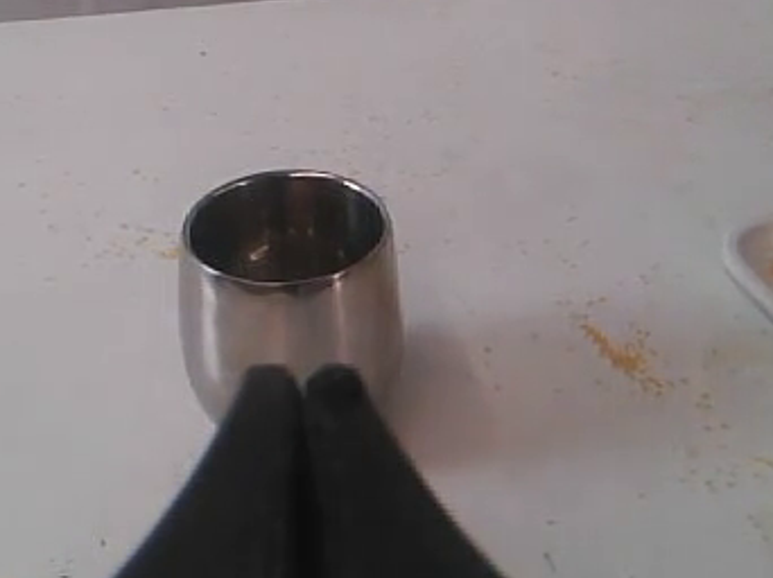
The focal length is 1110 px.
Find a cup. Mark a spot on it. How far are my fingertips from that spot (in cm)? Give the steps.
Where the fingertips would meet: at (301, 447), depth ~ 12.0 cm
Cup: at (285, 258), depth ~ 38.6 cm
Forward = object depth - fingertip depth = 38.6 - 12.0 = 26.6 cm
Right of the fingertips ~ -0.2 cm
Down from the fingertips ~ 0.6 cm
Total distance = sqrt(forward**2 + right**2 + down**2) = sqrt(26.6**2 + (-0.2)**2 + 0.6**2) = 26.6 cm
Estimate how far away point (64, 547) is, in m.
0.337
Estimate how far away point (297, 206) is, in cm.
38.3
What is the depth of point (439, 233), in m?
0.479
